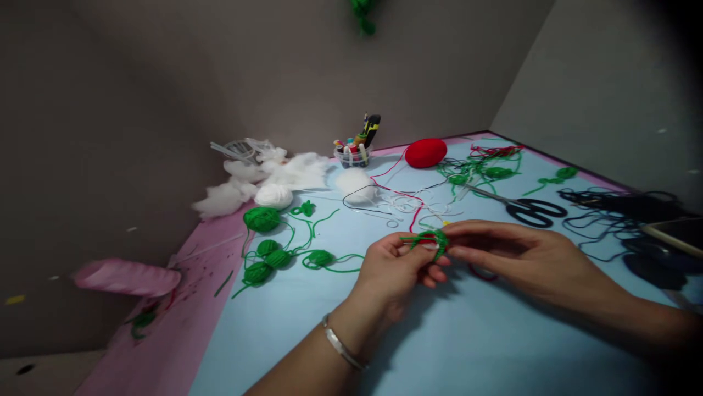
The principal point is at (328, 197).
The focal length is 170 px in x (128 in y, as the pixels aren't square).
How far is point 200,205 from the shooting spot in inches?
15.25

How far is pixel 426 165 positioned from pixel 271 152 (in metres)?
0.39

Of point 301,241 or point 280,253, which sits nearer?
point 280,253

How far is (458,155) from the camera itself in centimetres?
42.3

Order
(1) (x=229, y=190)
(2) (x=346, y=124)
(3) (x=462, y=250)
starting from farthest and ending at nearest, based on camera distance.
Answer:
(2) (x=346, y=124)
(1) (x=229, y=190)
(3) (x=462, y=250)

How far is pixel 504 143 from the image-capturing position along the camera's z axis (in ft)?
1.38

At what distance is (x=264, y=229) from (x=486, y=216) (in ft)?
1.23

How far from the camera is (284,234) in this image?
0.33 meters

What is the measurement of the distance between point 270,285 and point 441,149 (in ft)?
1.53

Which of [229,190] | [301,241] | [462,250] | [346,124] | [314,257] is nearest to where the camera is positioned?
[462,250]

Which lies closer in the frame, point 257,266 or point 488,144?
point 257,266

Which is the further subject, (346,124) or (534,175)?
(346,124)

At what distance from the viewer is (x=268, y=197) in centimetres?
35.5

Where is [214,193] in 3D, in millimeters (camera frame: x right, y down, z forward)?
(-255, -13, 386)

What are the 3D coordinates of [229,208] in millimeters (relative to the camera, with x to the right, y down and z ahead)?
(-234, 33, 407)

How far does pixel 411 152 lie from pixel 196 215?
1.759 feet

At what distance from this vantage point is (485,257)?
0.16m

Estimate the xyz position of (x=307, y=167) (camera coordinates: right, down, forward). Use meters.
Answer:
(-0.056, -0.110, 0.458)

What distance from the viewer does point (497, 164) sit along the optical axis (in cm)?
37.1

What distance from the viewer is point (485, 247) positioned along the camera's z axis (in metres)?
0.19

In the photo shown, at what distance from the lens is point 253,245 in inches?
12.85

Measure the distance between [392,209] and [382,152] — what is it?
10.86 inches

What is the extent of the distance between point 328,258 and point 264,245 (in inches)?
4.45
